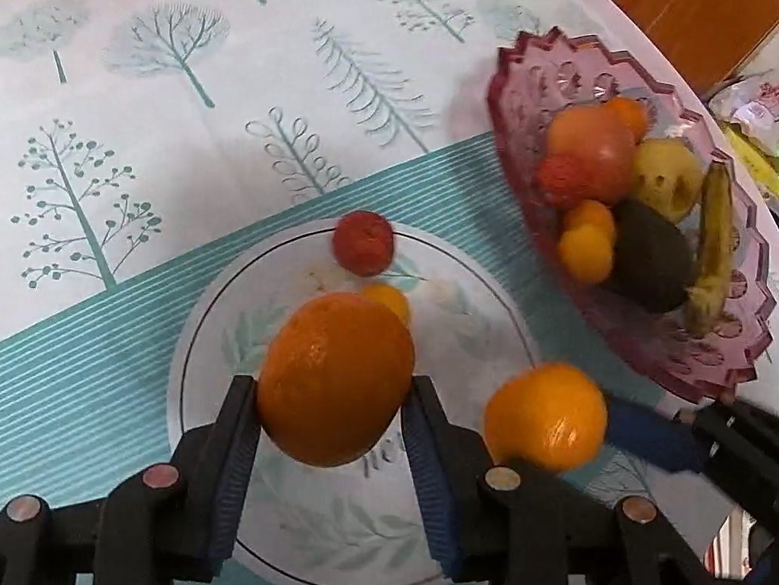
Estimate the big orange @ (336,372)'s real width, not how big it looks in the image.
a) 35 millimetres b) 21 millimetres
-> a) 35 millimetres
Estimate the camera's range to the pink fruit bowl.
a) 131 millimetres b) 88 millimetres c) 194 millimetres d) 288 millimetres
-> d) 288 millimetres
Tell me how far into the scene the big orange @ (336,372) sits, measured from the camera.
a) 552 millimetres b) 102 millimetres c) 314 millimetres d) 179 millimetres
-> b) 102 millimetres
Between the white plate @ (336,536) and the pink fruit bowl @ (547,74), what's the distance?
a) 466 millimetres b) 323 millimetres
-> b) 323 millimetres
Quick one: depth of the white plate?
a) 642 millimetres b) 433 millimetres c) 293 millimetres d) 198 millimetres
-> d) 198 millimetres
